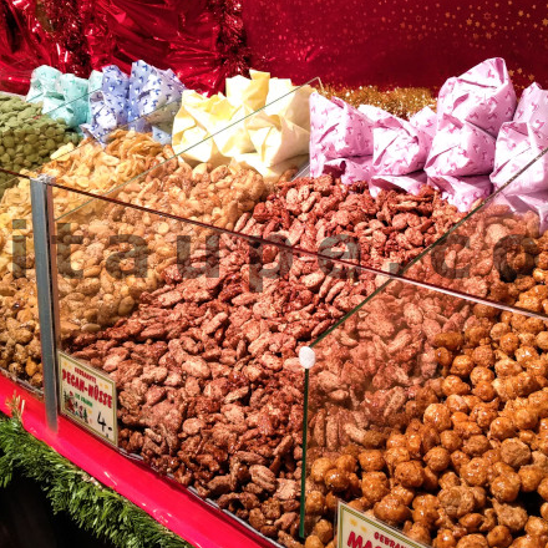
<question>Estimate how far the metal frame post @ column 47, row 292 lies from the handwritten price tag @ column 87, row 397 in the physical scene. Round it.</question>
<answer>13 cm</answer>
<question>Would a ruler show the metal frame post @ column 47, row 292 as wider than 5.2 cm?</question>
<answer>nope</answer>
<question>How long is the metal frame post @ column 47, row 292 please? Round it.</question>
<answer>29 cm</answer>
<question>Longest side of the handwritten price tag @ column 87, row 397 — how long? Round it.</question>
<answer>12 cm</answer>
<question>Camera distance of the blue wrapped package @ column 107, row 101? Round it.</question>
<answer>175 cm</answer>
